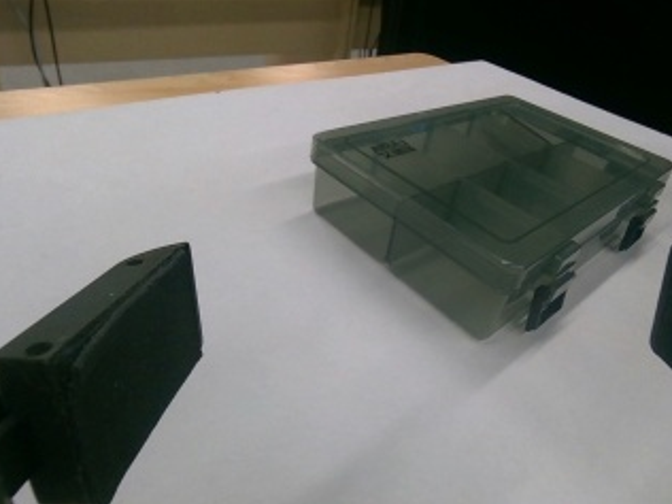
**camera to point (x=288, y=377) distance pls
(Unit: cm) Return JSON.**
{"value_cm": 18.1}

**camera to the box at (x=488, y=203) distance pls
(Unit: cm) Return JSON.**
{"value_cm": 21.5}

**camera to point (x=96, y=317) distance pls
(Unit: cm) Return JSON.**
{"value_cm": 6.7}

